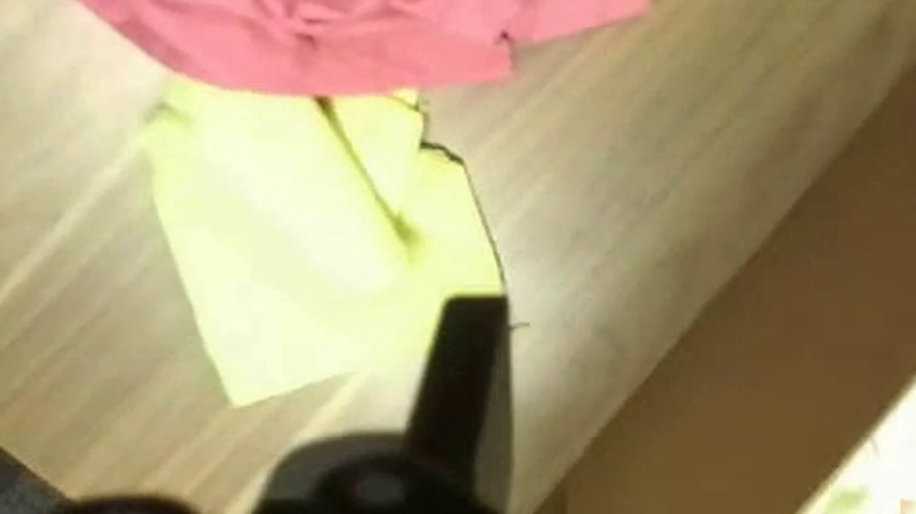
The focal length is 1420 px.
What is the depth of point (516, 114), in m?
0.760
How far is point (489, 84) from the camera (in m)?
0.756
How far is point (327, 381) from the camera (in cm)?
77.2
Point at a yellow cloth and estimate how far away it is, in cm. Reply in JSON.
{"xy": [317, 213], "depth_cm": 71.5}
